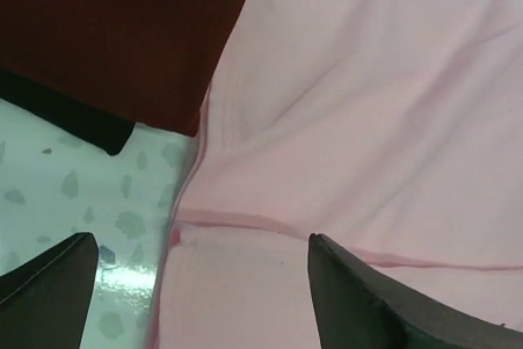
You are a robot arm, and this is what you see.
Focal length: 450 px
In this image, is the cloth located at (397, 108) less than 0.1 m from the tips of the fingers? Reply YES or NO.
NO
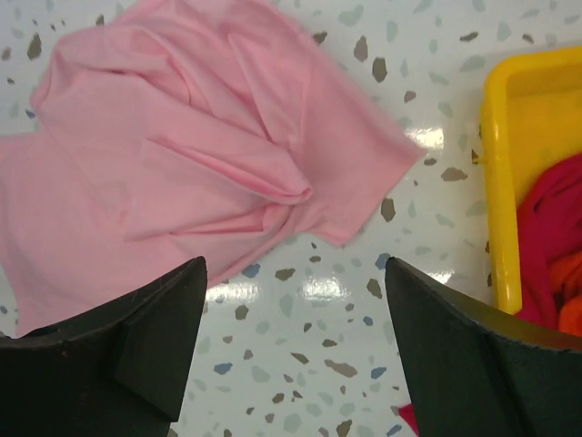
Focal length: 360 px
In this image, is the pale pink t-shirt located at (203, 132) less than 0.08 m from the tips of the fingers? Reply YES or NO.
NO
